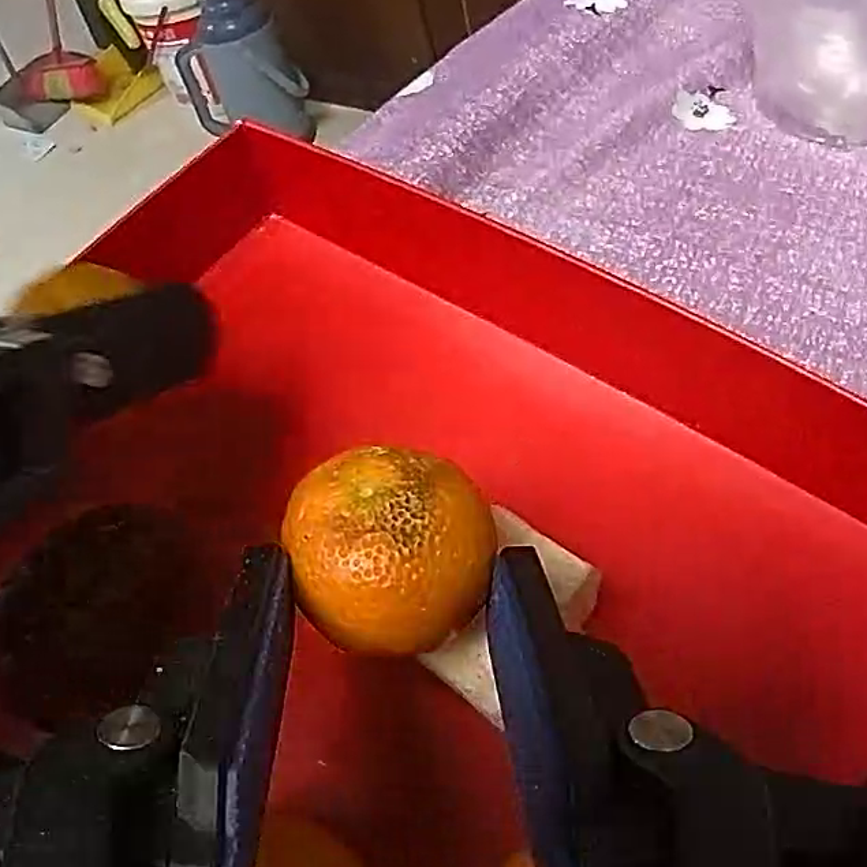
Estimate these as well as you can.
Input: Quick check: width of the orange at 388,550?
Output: 3.1 cm.
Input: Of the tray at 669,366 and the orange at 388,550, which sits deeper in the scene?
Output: The tray.
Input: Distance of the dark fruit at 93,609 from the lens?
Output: 15.0 cm.
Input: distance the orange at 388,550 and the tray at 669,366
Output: 8.4 cm.
